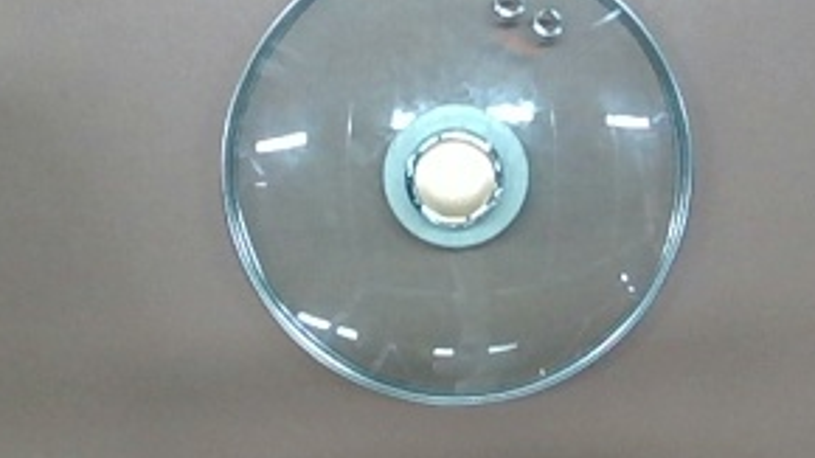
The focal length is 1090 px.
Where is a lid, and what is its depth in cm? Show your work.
Pixel: (459, 158)
Edges: (226, 169), (689, 169)
Apparent span = 689 - 226 = 463 px
Actual span ≈ 23.8 cm
Distance = focal length · actual span / apparent span = 1090 · 23.8 / 463 = 56.0 cm
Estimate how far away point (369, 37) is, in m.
0.56
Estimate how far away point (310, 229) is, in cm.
56.6
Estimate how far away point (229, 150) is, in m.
0.56
